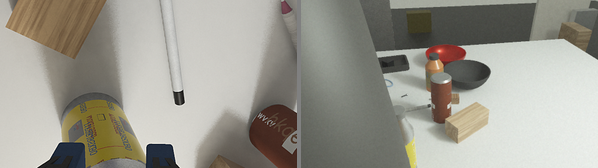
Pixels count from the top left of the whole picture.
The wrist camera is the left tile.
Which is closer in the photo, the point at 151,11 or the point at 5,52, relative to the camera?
the point at 5,52

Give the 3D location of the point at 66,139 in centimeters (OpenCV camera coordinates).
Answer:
(-5.7, 3.9, 21.5)

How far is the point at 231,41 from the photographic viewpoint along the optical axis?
0.28 metres

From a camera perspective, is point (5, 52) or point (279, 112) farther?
point (279, 112)

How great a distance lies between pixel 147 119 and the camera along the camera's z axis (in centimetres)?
28.3

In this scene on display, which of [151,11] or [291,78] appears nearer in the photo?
[151,11]

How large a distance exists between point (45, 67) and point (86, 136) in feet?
0.24

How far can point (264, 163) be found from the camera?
0.35 m

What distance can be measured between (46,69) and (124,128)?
80 mm

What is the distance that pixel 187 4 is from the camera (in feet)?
0.83

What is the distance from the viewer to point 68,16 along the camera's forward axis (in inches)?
7.38

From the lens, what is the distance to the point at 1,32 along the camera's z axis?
8.70 inches

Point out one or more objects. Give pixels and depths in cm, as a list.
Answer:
- can (295, 146): 26.3 cm
- cube (57, 11): 18.5 cm
- bottle (104, 141): 18.9 cm
- pen (171, 36): 25.0 cm

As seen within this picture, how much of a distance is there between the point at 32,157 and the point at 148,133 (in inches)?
4.05

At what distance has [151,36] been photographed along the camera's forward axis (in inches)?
10.02

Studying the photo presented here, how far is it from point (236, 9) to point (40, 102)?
18.2cm

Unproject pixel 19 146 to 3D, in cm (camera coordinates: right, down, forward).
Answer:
(-10.7, 5.2, 25.6)

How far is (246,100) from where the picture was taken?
30.8 centimetres
